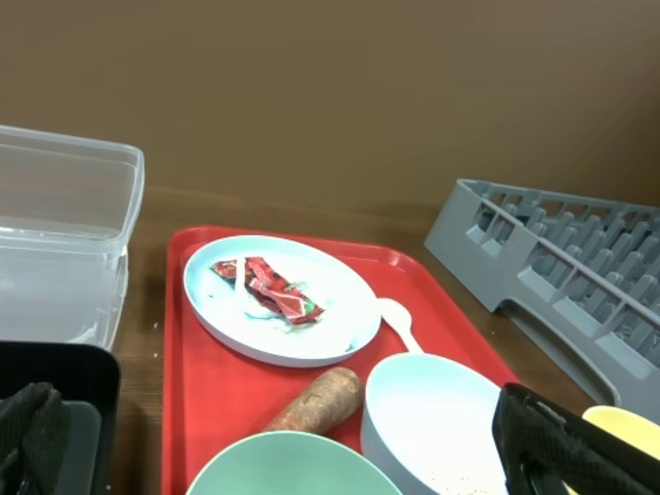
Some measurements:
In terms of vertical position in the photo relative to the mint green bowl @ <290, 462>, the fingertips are further up.
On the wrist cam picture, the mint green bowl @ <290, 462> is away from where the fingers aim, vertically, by 0.140 m down.
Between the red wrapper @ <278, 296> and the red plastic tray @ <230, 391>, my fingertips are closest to the red plastic tray.
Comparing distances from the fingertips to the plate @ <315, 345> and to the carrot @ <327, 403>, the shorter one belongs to the carrot.
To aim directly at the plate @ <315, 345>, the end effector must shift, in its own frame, down.
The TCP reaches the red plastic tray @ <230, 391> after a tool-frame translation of 0.036 m to the left, 0.160 m down and 0.172 m forward.
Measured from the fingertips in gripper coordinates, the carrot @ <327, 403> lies 0.031 m to the right, 0.147 m down and 0.147 m forward.
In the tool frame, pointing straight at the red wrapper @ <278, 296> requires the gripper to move down.
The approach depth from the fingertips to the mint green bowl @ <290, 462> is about 0.096 m.
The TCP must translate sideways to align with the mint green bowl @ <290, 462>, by 0.006 m to the right.
